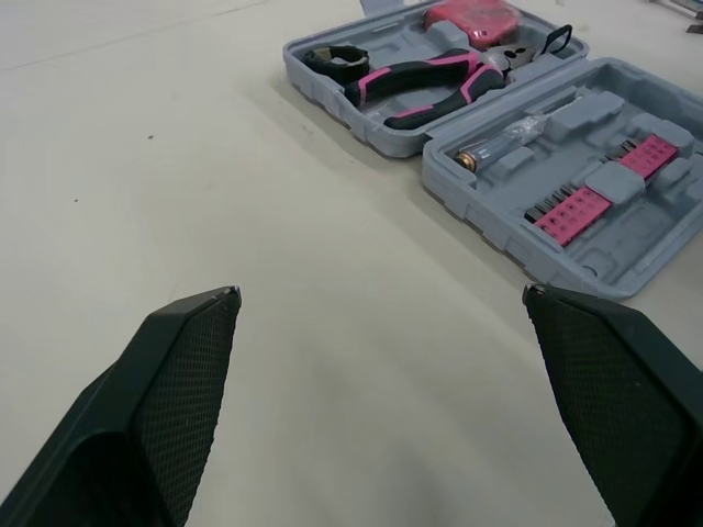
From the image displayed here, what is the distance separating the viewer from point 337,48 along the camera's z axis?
0.934 ft

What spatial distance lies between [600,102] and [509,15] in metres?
0.110

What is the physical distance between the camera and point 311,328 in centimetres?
17.4

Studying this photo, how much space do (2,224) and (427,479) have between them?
0.708ft

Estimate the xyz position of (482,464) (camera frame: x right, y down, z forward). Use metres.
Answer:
(0.045, 0.068, 0.146)

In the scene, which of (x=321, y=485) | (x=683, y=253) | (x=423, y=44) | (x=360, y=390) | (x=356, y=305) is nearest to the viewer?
(x=321, y=485)

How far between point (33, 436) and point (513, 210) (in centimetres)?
21.8

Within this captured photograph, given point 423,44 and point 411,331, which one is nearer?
point 411,331

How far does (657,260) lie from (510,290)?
6.4 cm

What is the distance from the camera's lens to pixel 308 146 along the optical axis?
9.55 inches

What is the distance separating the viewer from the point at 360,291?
0.185 metres

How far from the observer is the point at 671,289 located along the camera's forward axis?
0.199 meters

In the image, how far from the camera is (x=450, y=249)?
20.2 cm

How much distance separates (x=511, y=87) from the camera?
10.62 inches

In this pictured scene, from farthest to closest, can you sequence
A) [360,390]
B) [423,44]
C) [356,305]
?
[423,44], [356,305], [360,390]

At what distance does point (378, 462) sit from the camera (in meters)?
0.145

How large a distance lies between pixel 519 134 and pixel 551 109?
1.83 inches

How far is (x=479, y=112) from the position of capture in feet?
0.816

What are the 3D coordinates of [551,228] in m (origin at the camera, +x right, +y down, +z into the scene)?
(0.091, -0.018, 0.193)

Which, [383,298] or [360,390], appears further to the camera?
[383,298]

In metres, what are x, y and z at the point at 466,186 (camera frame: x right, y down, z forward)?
(0.054, -0.038, 0.201)

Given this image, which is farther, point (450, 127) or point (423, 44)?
point (423, 44)

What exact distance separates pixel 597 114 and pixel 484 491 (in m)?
0.230
